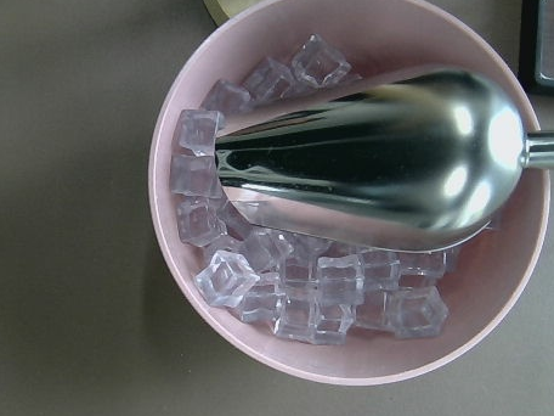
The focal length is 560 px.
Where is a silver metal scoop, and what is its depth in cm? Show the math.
Location: (408, 163)
Edges: (239, 210), (544, 132)
Size in pixels = √((544 − 239)² + (210 − 132)²) = 315 px
Real size ≈ 14.9 cm
Distance from the camera = focal length × real size / size in pixels = 560 × 14.9 / 315 = 26.5 cm
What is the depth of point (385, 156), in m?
0.26
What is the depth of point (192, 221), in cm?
30.6
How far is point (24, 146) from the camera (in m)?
0.36
